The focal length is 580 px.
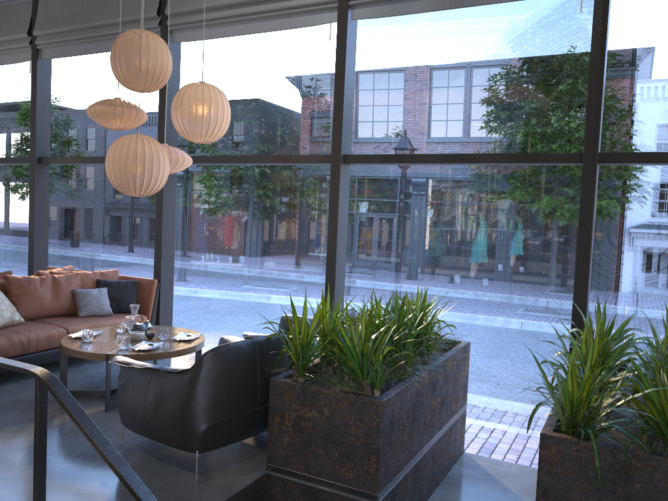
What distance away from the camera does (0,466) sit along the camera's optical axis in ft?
10.6

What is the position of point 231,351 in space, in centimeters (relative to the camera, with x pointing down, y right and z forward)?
(57, -58, 326)

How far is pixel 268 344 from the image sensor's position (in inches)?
138

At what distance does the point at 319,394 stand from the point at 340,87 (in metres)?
2.93

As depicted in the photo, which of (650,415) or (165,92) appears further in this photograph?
(165,92)

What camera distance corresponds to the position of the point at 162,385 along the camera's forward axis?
324 cm

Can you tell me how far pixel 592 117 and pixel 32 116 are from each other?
20.4 feet

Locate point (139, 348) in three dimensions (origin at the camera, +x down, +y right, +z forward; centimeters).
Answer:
(72, -142, 424)

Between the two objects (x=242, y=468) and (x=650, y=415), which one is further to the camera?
(x=242, y=468)

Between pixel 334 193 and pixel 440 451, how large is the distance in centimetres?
232

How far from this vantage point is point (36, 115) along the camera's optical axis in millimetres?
6961

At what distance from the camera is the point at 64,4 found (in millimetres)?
6665

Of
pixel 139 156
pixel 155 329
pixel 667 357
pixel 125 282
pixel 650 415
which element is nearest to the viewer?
pixel 650 415

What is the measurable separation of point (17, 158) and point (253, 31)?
147 inches

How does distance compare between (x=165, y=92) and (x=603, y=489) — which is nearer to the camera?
(x=603, y=489)

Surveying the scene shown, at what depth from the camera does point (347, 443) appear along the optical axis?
3098 mm

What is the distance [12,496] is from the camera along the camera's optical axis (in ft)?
9.57

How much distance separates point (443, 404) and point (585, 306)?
1.28 m

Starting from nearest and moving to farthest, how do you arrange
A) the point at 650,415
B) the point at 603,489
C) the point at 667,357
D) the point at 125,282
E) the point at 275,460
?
the point at 650,415 → the point at 603,489 → the point at 275,460 → the point at 667,357 → the point at 125,282

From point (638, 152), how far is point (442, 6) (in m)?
1.90

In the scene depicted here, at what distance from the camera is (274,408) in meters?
3.31

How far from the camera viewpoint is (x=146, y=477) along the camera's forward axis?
318cm

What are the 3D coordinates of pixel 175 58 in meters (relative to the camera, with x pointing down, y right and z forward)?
(-2.02, -1.66, 6.09)
